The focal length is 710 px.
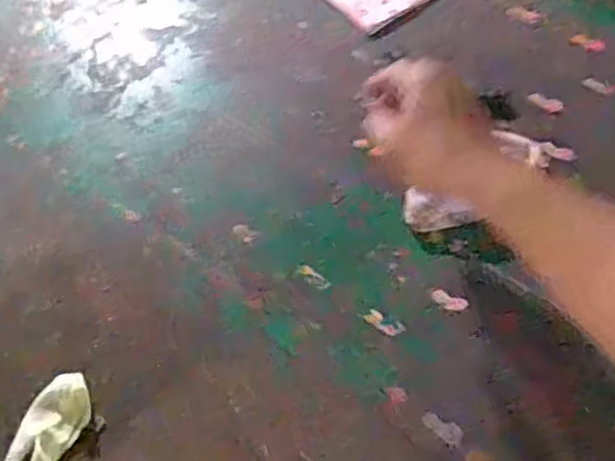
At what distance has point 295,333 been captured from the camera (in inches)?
24.76

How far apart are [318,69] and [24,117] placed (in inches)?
12.51

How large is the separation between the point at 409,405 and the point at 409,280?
115 millimetres

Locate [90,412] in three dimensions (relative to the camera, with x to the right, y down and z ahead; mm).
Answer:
(-184, 154, 588)

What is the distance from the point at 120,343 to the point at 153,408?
0.220 feet

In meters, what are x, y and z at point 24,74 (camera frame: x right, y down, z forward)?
(-0.312, -0.172, 0.778)

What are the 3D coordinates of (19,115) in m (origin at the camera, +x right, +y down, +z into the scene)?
(-0.306, -0.122, 0.749)

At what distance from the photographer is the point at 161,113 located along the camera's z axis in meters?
0.76

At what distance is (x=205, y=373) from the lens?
0.61 metres

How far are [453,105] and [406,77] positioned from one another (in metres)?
0.04

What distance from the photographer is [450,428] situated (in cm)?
57.6

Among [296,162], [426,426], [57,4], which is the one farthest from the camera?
[57,4]

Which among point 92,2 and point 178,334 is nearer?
point 178,334

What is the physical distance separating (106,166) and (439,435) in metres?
0.41

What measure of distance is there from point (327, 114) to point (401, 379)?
11.56 inches

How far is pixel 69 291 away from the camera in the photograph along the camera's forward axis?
649 mm

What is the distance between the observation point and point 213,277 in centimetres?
65.9

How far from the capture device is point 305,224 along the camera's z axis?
0.68 meters

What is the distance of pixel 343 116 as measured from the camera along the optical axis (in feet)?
2.42

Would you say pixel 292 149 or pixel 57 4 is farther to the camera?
pixel 57 4

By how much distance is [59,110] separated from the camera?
748mm

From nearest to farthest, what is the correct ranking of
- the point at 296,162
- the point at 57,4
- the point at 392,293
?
1. the point at 392,293
2. the point at 296,162
3. the point at 57,4
